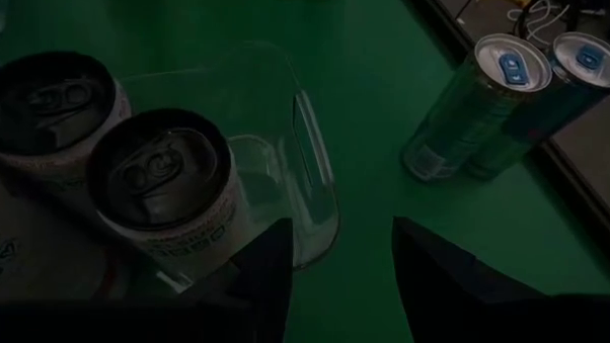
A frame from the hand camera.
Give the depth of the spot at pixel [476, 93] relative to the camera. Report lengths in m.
0.224 m.
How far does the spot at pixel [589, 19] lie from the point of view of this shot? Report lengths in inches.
78.4 in.
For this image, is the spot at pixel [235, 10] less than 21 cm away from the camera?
Nope.
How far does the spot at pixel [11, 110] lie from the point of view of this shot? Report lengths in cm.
13.5 cm.
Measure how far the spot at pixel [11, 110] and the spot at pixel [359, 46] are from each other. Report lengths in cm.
35.5 cm.
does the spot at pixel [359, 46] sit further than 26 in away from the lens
Nope.
